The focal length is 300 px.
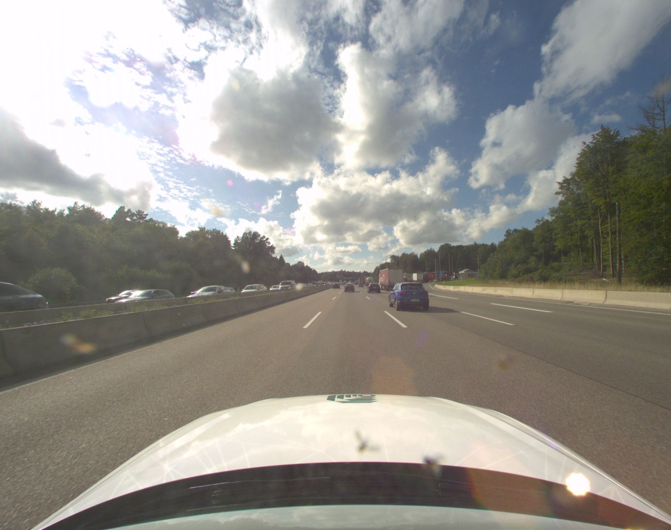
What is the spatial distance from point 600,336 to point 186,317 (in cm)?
1297

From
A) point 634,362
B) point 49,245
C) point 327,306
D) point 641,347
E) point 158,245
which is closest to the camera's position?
point 634,362

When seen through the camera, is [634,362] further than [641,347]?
No

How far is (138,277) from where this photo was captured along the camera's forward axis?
167 ft

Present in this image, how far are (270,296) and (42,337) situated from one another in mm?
16787

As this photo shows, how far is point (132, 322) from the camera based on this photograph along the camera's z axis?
331 inches

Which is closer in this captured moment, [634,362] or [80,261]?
[634,362]

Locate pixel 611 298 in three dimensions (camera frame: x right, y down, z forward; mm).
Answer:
(15409, 1882, 15901)

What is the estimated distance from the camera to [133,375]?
5227 mm

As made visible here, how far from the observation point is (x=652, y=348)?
603cm

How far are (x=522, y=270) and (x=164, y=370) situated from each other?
71484 millimetres

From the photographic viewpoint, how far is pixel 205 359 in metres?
6.20

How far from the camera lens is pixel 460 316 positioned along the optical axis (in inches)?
495

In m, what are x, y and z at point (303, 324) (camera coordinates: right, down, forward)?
(-1.17, 2.23, 11.17)

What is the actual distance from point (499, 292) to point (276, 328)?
26.8m

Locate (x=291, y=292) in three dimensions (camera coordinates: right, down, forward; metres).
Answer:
(-4.53, 2.91, 31.26)

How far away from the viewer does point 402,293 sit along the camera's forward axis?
14482 mm

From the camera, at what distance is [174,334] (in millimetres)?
9524

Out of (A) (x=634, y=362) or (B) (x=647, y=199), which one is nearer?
(A) (x=634, y=362)

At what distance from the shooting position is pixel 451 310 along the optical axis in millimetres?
15292

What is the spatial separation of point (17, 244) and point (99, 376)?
5618cm

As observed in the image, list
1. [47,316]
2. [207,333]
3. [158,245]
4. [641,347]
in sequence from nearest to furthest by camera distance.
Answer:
[641,347] → [47,316] → [207,333] → [158,245]

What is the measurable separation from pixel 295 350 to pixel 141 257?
73.0 metres
